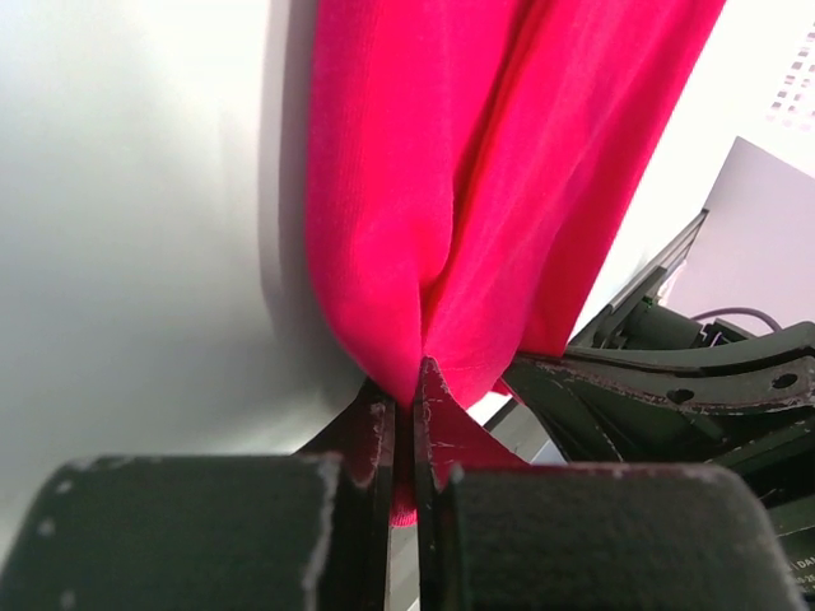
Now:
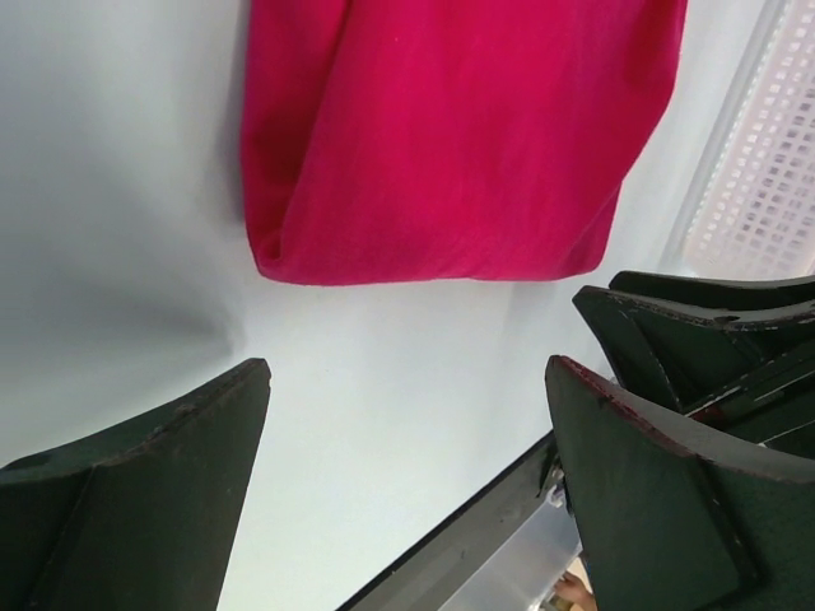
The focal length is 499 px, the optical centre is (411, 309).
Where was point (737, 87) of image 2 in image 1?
out of view
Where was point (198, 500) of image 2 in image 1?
on the gripper
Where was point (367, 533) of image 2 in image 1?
hidden
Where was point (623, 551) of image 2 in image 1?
on the gripper
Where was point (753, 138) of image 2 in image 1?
out of view
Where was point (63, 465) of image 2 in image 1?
on the gripper
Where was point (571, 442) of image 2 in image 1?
on the gripper
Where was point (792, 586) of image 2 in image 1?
on the gripper
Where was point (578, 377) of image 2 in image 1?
on the gripper
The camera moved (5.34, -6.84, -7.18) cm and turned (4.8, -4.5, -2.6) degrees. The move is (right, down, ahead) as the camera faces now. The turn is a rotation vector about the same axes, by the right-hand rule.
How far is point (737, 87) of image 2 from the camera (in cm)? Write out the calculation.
Match in image 1: out of view, so can't triangulate
Depth by eye ≈ 41.6 cm
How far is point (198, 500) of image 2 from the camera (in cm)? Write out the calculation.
Match in image 1: it moves with the camera, so can't triangulate
Depth by eye ≈ 10.0 cm
